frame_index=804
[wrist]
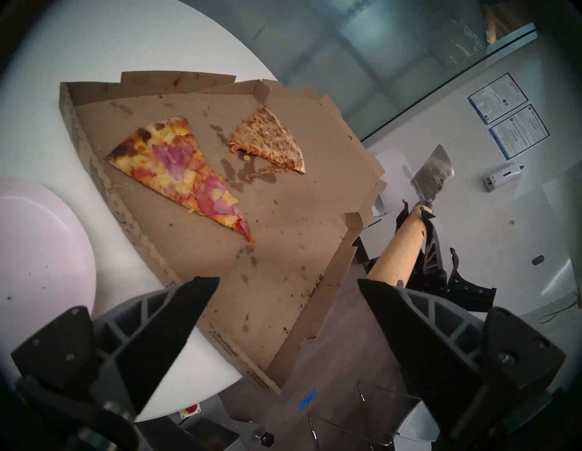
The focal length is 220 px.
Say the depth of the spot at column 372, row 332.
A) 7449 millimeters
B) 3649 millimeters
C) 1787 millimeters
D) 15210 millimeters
C) 1787 millimeters
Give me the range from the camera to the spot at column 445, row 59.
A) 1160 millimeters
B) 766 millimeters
A) 1160 millimeters
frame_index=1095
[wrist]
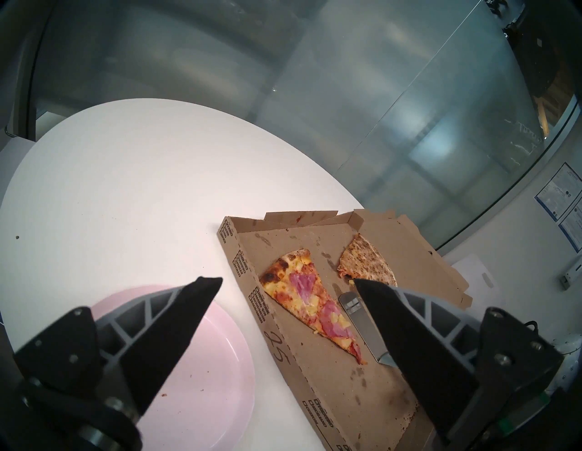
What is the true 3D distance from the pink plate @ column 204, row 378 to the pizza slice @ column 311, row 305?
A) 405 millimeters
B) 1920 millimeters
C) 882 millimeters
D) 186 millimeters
D) 186 millimeters
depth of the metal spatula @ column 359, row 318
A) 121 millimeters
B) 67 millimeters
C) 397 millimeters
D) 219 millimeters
C) 397 millimeters
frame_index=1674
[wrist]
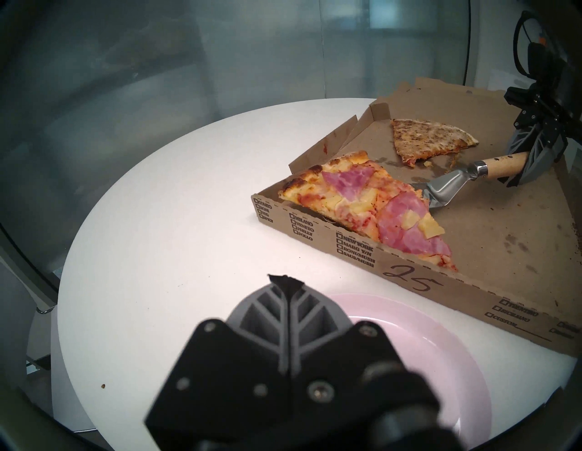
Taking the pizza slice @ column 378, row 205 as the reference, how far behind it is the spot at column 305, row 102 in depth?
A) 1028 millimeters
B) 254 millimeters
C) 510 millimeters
C) 510 millimeters
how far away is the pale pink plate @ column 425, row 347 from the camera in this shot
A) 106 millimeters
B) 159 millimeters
B) 159 millimeters
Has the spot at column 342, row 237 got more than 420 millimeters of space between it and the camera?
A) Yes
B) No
B) No
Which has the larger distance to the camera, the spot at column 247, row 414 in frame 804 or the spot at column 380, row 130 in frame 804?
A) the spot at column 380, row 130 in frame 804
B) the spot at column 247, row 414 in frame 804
A) the spot at column 380, row 130 in frame 804
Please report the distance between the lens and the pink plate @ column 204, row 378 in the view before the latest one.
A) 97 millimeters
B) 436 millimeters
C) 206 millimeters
C) 206 millimeters
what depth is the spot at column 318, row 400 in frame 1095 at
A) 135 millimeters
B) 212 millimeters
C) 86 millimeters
B) 212 millimeters
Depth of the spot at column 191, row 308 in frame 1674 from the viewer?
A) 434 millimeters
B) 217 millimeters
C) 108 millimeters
B) 217 millimeters
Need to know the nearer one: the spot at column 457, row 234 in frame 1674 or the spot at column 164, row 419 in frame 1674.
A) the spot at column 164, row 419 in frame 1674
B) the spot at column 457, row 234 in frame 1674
A) the spot at column 164, row 419 in frame 1674
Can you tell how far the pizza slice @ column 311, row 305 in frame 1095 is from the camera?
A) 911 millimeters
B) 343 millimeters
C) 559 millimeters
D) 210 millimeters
B) 343 millimeters
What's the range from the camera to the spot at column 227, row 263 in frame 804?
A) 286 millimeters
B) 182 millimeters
A) 286 millimeters
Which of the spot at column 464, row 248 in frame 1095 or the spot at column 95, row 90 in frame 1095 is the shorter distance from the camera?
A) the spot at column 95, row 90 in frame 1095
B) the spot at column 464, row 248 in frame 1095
A) the spot at column 95, row 90 in frame 1095
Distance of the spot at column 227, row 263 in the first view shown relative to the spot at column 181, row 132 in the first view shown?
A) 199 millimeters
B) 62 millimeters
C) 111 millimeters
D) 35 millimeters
A) 199 millimeters
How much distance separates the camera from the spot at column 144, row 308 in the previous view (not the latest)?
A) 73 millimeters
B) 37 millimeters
A) 73 millimeters
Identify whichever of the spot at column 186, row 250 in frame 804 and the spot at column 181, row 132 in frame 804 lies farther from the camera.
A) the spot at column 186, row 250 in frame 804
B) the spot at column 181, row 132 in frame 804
B) the spot at column 181, row 132 in frame 804
